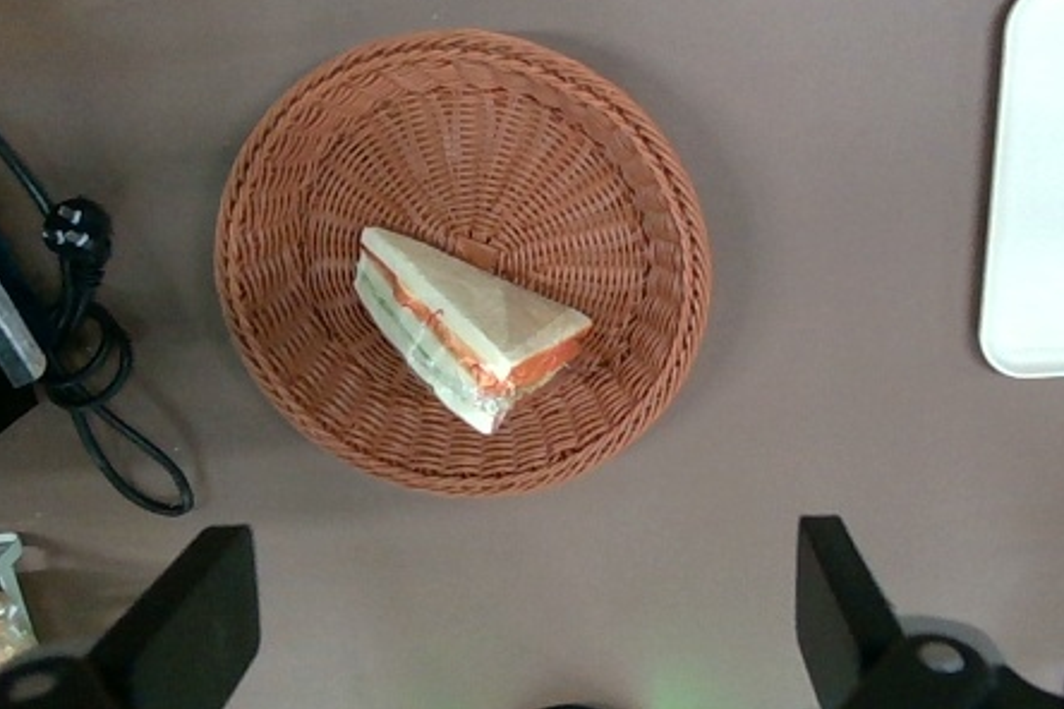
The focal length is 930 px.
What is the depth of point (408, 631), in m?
0.690
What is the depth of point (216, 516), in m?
0.657
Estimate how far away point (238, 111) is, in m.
0.572
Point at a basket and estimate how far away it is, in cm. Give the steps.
Pixel: (331, 142)
Endpoints: (224, 311), (703, 215)
Apparent size = √((703 − 224)² + (311 − 215)²) = 489 px
Actual size ≈ 29.2 cm
Depth = focal length × actual size / apparent size = 930 × 29.2 / 489 = 55.5 cm
